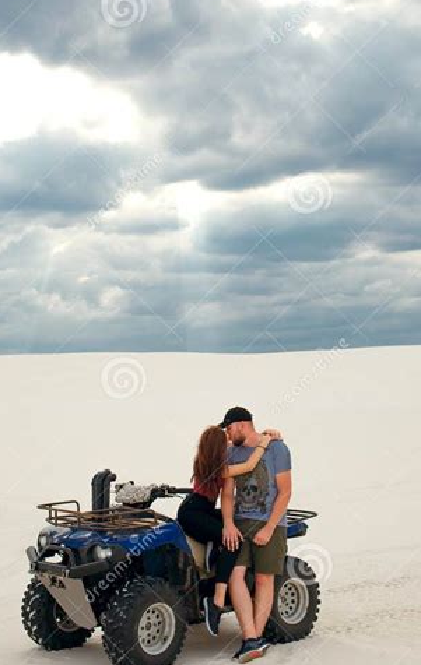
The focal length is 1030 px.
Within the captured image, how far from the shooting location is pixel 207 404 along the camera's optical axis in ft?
76.7

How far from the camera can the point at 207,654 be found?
25.1 ft

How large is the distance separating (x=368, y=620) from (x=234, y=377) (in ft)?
62.1

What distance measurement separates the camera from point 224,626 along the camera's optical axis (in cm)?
852

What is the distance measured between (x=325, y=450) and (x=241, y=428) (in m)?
10.7

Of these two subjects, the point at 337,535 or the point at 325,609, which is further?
the point at 337,535

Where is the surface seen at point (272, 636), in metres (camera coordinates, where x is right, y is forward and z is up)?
(0.47, 7.89, -2.30)

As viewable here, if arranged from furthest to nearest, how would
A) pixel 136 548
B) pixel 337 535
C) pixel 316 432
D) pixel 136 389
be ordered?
pixel 136 389 → pixel 316 432 → pixel 337 535 → pixel 136 548

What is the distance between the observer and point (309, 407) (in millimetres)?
22314

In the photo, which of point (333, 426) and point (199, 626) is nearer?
point (199, 626)

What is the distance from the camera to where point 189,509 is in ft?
24.9

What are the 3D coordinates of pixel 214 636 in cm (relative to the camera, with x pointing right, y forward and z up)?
(3, 814, -238)

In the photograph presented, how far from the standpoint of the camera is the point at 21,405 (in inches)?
931

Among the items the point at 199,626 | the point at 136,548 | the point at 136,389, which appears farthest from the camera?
the point at 136,389

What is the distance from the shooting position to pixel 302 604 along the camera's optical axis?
801cm

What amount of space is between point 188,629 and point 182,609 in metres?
0.71

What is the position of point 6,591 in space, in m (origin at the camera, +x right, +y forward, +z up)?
(-2.04, 10.40, -2.59)

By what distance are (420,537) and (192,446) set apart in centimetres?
698

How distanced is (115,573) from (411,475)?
9.49 metres

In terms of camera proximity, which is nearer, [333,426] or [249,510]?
[249,510]

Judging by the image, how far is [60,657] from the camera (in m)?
7.82

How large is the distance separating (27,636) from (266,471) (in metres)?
2.68

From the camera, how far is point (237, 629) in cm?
841
